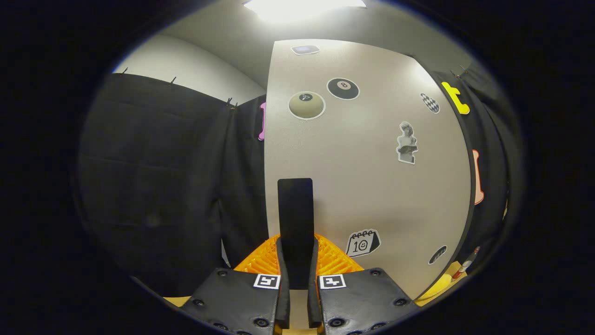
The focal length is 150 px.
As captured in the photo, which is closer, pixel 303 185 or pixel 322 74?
pixel 303 185

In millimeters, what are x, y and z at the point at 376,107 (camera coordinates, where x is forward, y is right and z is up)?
(192, 114, 116)

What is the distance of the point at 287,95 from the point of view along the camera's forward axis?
0.655 feet

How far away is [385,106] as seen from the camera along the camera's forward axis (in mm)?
192

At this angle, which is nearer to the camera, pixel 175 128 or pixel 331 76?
pixel 331 76

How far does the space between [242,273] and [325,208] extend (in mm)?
132

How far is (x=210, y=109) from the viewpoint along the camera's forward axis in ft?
2.70

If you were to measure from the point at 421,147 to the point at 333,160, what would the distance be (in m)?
0.15

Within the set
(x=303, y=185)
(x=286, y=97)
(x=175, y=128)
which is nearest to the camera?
(x=303, y=185)

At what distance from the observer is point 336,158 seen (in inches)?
7.34

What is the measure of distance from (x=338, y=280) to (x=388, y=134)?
0.686 ft

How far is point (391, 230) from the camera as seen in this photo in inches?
6.76

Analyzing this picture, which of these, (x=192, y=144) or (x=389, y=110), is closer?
(x=389, y=110)

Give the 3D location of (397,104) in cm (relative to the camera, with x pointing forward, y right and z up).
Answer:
(19.1, 15.9, 13.2)

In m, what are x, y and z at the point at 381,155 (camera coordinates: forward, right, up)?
(0.184, 0.107, 0.028)

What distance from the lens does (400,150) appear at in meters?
0.18

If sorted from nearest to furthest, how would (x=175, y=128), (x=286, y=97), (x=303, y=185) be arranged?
(x=303, y=185)
(x=286, y=97)
(x=175, y=128)

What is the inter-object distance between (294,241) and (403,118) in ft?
0.82

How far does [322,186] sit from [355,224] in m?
0.07

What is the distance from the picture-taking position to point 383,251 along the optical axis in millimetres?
167

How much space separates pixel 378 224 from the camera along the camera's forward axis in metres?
0.17

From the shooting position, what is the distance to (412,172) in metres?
0.18

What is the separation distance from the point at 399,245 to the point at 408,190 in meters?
0.09
